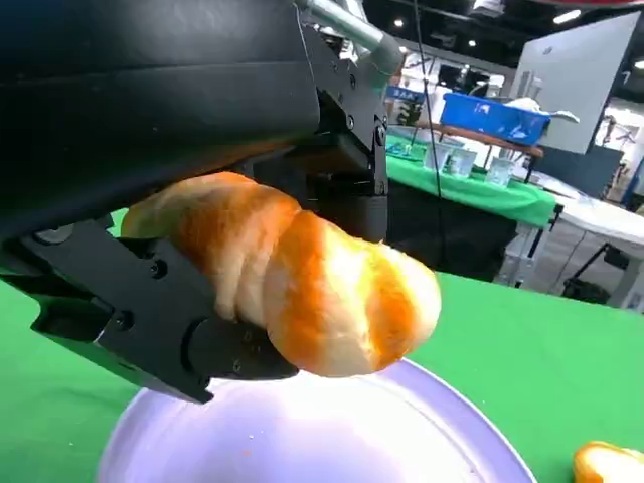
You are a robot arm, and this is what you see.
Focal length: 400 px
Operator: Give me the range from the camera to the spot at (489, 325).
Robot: 38.6 cm.
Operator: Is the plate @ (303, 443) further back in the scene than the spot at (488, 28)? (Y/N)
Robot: N.
